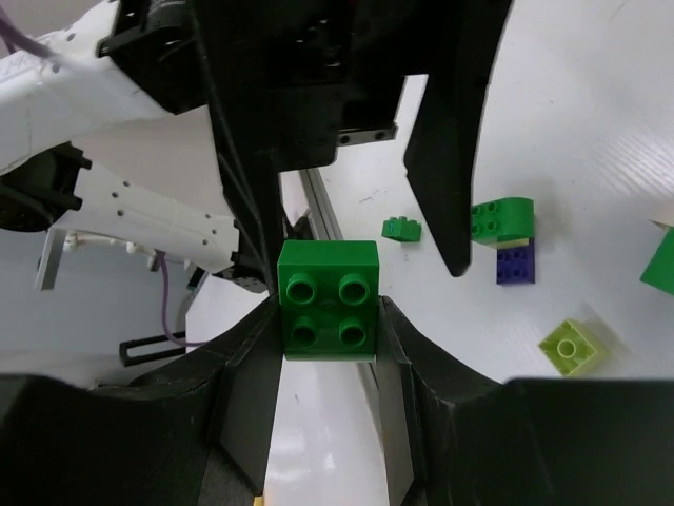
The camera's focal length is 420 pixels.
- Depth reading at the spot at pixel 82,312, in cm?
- Around 212.5 cm.
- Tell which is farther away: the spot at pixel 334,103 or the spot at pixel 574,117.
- The spot at pixel 574,117.
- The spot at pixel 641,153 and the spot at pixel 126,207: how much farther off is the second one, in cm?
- Around 15.8 cm.
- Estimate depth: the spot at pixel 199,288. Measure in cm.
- Around 108.8 cm.
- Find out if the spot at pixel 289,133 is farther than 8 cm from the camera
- Yes.
